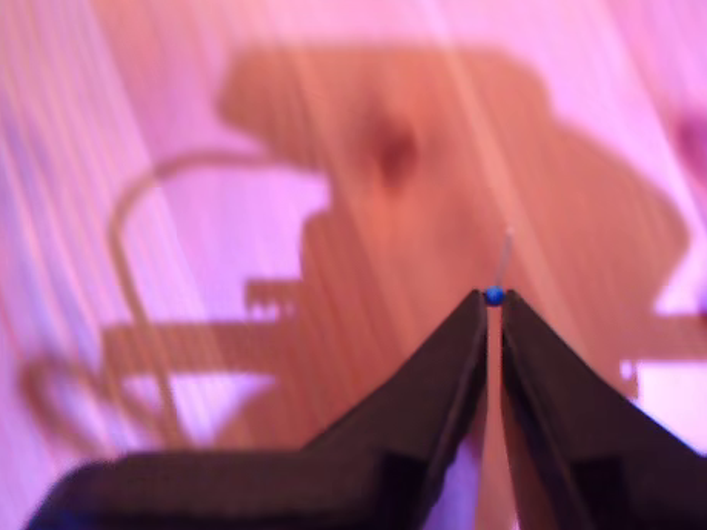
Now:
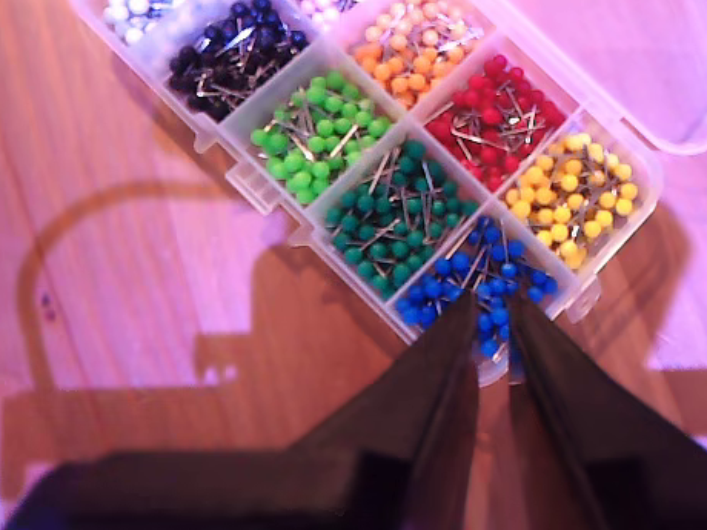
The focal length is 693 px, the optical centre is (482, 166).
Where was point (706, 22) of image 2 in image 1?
out of view
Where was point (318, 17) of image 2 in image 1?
out of view
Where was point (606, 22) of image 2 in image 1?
out of view
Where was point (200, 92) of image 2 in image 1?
out of view
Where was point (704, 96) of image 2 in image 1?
out of view
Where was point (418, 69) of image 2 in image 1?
out of view
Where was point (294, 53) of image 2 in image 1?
out of view
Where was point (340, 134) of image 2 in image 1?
out of view
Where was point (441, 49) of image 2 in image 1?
out of view
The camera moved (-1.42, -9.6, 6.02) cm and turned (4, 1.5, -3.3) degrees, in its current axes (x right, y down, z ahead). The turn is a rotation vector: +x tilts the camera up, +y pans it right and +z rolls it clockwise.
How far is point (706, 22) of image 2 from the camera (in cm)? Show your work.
Same point in image 1: out of view, so can't triangulate
Depth by eye ~ 17.6 cm
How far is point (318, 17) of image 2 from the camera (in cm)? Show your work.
Same point in image 1: out of view, so can't triangulate
Depth by eye ~ 16.0 cm
